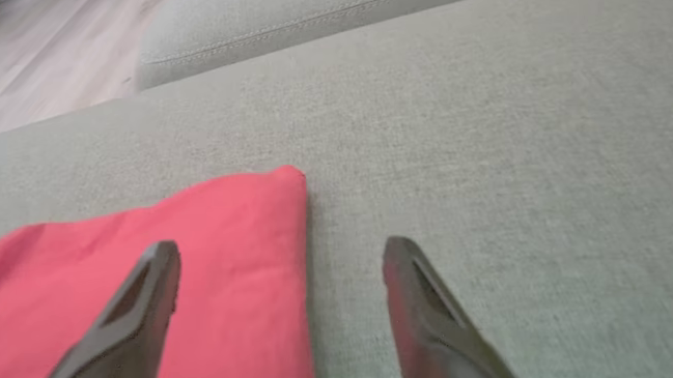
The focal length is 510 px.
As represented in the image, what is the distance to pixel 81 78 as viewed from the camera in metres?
1.565

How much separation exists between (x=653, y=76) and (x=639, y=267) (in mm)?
119

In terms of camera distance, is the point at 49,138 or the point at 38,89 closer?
the point at 49,138

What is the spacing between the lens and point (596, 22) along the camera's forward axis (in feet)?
1.013

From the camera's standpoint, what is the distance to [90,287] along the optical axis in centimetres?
19.7

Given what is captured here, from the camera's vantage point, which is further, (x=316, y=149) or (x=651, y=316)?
(x=316, y=149)

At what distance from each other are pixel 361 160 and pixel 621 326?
0.426ft

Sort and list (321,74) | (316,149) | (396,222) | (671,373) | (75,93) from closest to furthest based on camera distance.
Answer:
(671,373), (396,222), (316,149), (321,74), (75,93)

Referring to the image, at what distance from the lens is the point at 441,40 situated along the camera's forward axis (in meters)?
0.338

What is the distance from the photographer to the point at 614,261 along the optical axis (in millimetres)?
186

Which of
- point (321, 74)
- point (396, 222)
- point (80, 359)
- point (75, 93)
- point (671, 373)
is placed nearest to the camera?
point (80, 359)

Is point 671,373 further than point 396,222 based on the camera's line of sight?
No

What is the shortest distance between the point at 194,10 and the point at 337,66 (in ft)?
1.102

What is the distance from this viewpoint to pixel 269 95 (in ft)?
1.093

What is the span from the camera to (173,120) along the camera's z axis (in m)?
0.343

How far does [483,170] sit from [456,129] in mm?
32

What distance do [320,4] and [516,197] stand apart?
1.297ft

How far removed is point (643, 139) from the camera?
227 millimetres

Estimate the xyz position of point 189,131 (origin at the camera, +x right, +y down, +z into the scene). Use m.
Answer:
(-0.095, -0.038, 0.322)

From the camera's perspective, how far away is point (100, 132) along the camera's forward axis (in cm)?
36.2

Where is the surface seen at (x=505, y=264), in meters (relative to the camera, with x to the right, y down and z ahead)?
(0.061, 0.028, 0.193)

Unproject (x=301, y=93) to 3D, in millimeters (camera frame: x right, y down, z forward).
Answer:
(-23, -60, 325)

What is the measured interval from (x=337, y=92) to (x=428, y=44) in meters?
0.071
